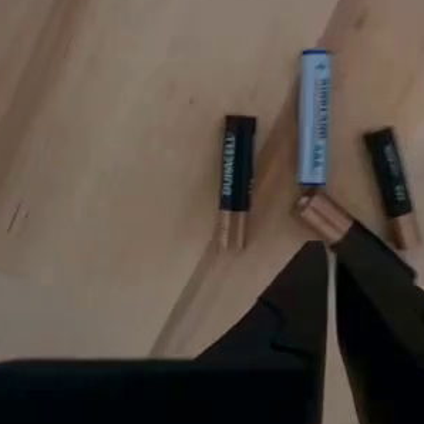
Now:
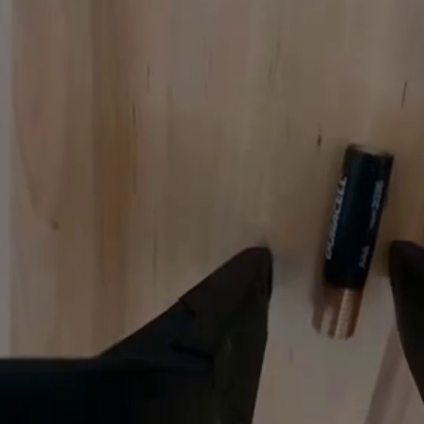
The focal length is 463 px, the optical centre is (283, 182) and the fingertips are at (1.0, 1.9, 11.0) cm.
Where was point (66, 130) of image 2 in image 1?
[15, 31]
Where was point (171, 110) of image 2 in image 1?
[96, 54]
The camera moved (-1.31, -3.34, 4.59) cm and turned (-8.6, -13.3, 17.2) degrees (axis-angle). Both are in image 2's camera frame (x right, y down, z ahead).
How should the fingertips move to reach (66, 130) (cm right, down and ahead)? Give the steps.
In image 1: (15, 31)
Lens distortion: small
With the camera's turn undone = (15, 31) rotated by (8.6, 13.3, -17.2) degrees = (95, 39)
Shift in y = 39 - 130 = -91 px
Pixels from centre = 39 - 182 = -143 px
Depth = (focal length * move down - pixels from centre * move ahead) / shift = (463 * (-3.34) - (-143) * 4.59) / (-91) = (-1546.42 - (-656.37)) / (-91) = -890.05 / (-91) = 9.8 cm
Right of the camera = (x - centre x) * depth / focal length = (66 - 283) * 9.8 / 463 = -4.6 cm
Down from the camera = (y - centre y) * depth / focal length = (130 - 182) * 9.8 / 463 = -1.1 cm
From the fingertips = (right, down, depth) - fingertips = (-4.6, -1.1, 9.8) - (1.0, 1.9, 11.0) = (-5.6, -3.0, -1.2) cm
Between the fingers? no
